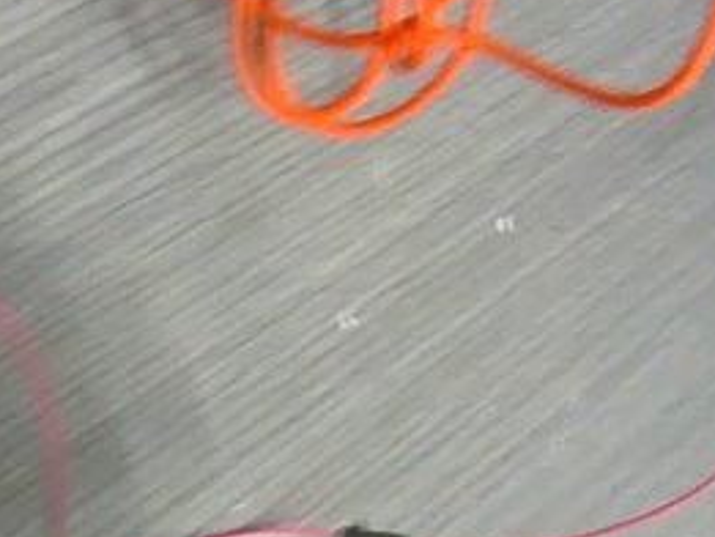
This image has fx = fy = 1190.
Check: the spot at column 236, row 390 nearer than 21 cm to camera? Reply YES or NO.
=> YES
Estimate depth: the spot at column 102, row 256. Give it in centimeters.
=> I'd say 14.7 cm.
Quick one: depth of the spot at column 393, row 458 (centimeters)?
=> It's 20.2 cm away.
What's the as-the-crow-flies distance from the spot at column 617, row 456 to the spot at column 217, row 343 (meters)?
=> Somewhere around 0.117 m.
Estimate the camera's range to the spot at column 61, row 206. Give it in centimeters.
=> About 14.2 cm.
